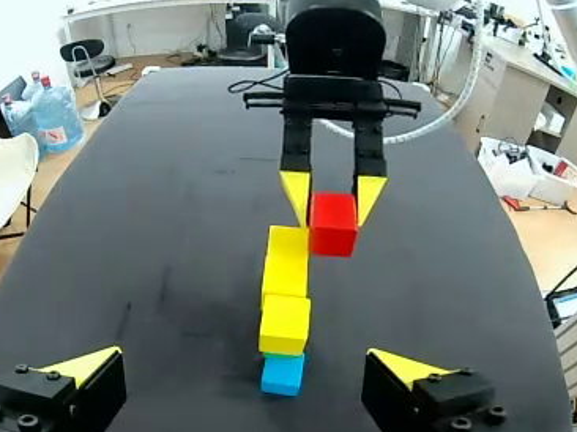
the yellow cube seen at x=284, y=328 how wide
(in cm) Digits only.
3.0
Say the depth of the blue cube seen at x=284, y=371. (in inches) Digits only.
9.4
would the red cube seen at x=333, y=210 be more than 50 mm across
No
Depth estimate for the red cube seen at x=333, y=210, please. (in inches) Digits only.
8.3
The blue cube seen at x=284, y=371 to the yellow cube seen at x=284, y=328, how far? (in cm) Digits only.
5.8
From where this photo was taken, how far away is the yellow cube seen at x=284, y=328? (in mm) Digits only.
204
